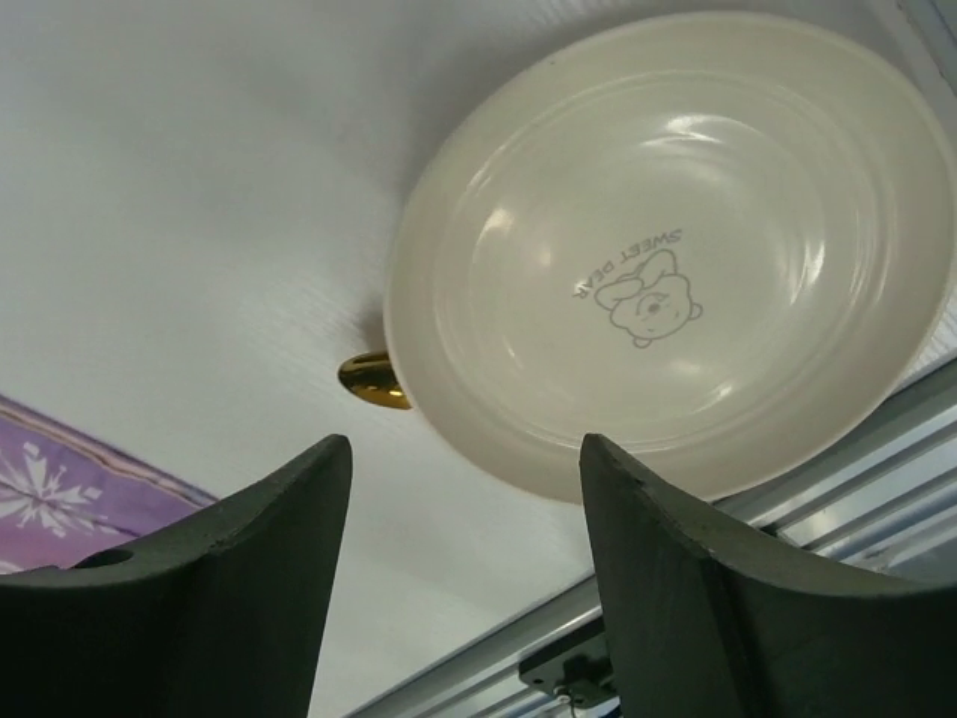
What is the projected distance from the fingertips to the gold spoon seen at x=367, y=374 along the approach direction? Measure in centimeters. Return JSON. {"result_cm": 6.6}
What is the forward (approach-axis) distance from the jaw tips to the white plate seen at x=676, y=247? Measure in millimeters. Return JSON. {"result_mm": 92}
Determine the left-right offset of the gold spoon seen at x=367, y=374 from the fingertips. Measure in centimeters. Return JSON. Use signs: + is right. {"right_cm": -4.0}
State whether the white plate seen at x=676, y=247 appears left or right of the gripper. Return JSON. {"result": "right"}
